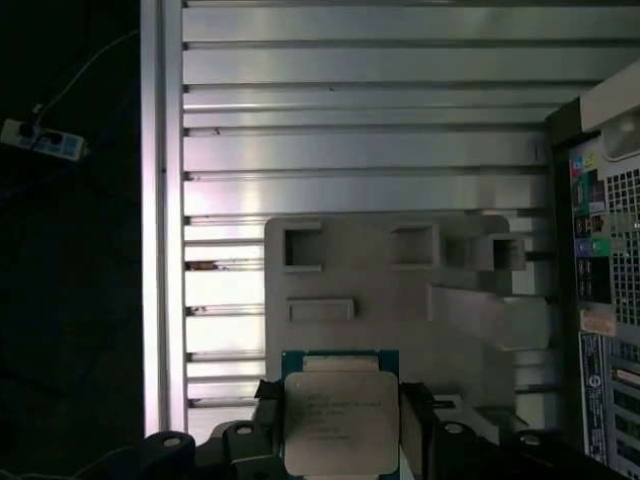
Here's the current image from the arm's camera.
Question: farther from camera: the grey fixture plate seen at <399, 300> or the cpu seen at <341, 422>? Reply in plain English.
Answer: The grey fixture plate is further.

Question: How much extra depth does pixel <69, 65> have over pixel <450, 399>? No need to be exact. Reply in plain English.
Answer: Roughly 34 inches farther from the camera.

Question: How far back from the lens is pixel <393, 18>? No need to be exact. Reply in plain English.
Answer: About 15 inches from the camera.

